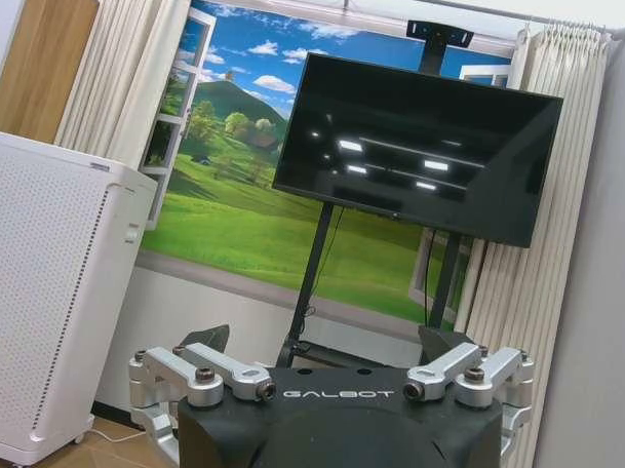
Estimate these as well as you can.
<question>please estimate depth for the point at (427, 296)</question>
<answer>1.67 m</answer>
<question>Distance of the point at (407, 147) from the lens?</question>
<answer>1.49 m</answer>
<question>depth of the point at (181, 226)</question>
<answer>1.79 m</answer>
<question>I'd like to know which is nearer the camera: the point at (82, 7) or the point at (11, 318).</question>
<answer>The point at (11, 318)</answer>
<question>Guess how far the point at (121, 47) is from the lens.</question>
<answer>1.74 m</answer>
